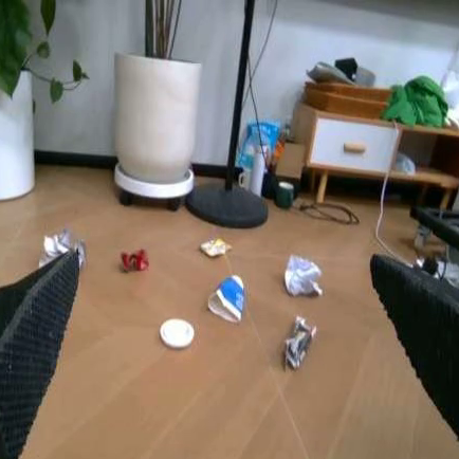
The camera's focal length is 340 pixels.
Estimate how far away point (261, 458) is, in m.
0.70
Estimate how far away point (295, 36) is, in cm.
194.2
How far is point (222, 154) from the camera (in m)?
2.09
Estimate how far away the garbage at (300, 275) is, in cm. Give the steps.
Physical size ≈ 11.9 cm
Opposite edges: (285, 275), (319, 275)
Apparent size = 319 - 285 = 34 px
Distance from the camera = focal length × physical size / apparent size = 340 × 11.9 / 34 = 119.0 cm
